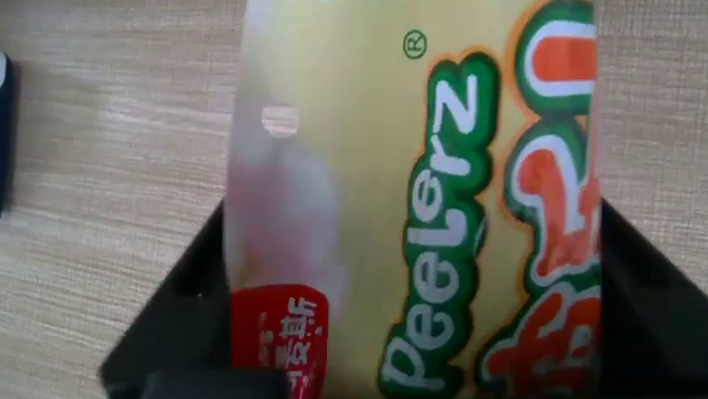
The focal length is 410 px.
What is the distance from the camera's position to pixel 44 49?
0.882ft

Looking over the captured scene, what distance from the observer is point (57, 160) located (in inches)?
10.33

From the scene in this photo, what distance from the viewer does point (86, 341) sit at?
0.252 m

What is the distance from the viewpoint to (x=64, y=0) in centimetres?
26.6

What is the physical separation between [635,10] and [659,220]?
0.300 ft

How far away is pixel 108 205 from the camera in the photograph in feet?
0.819

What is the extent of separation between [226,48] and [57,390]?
0.233 metres

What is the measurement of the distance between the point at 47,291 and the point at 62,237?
36mm

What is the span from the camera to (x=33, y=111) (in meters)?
0.270

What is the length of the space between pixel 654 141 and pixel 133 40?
11.11 inches

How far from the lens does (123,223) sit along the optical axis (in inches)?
9.68

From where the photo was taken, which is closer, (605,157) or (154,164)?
(605,157)

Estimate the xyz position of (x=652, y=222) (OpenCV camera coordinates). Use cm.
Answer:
(12.5, 1.0, 16.7)

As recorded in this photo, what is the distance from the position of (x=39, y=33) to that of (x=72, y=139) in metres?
0.078

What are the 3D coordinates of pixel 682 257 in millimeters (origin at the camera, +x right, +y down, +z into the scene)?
(136, 24, 163)

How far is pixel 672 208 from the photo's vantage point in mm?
165

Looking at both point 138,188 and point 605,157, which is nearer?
point 605,157

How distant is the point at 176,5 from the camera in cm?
24.0

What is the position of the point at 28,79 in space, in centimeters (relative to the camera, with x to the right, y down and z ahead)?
(-21.4, -7.9, 27.2)

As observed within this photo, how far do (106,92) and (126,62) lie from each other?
23 mm
